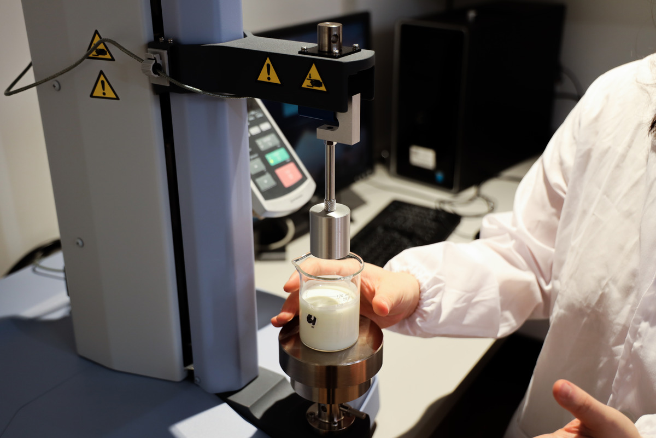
Operator: Length of the straight line joining the computer keyboard at pixel (402, 230) and the cylindrical metal probe at pixel (329, 219)? Round it.
Robot: 2 ft
Operator: Could you estimate how far the computer keyboard at pixel (402, 230) is from the camera? Round it.
Robot: 5 ft
Operator: The glass beaker at pixel (328, 301) and pixel (35, 209): which of them is farther from the lens?
Robot: pixel (35, 209)
